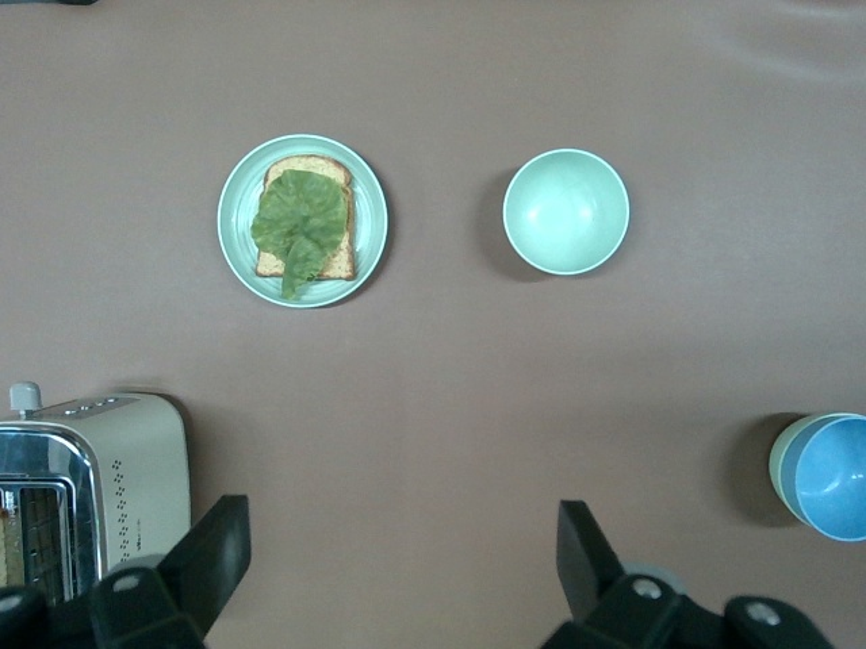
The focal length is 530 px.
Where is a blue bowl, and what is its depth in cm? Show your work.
Position in the image: (834, 476)
Endpoints: (817, 415), (817, 530)
Size in pixels = 530 - 415 = 115 px
Actual size ~ 12.1 cm
Depth = focal length * actual size / size in pixels = 530 * 12.1 / 115 = 55.8 cm
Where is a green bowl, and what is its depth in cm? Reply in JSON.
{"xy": [780, 467], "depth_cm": 57.7}
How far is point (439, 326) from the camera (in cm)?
63.0
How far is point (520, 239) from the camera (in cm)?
59.2
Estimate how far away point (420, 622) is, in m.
0.649
